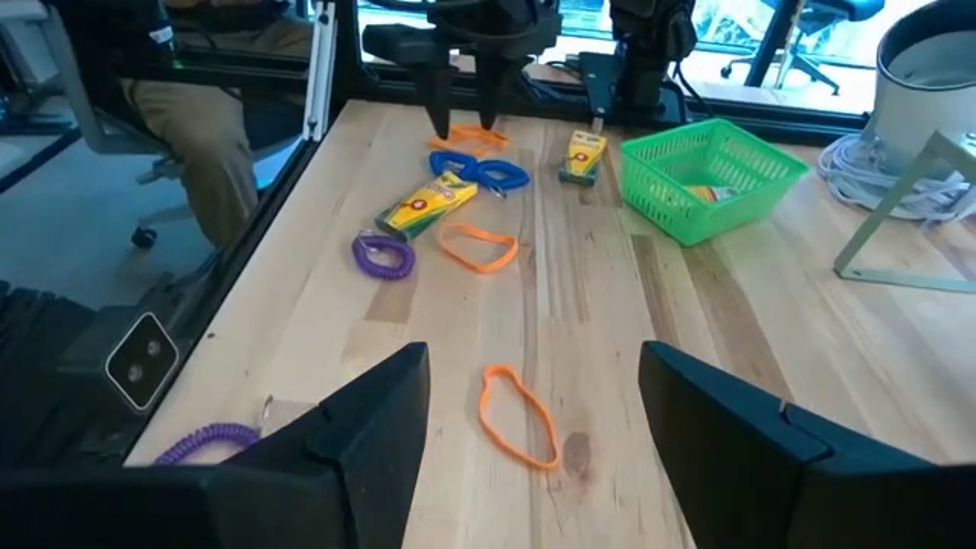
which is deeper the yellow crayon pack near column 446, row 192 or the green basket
The green basket.

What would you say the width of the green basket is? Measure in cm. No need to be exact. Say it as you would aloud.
Sixteen centimetres.

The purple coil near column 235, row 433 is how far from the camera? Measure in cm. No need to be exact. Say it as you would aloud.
Twenty-eight centimetres.

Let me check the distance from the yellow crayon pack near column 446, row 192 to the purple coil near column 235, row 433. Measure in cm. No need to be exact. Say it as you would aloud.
Twenty-six centimetres.

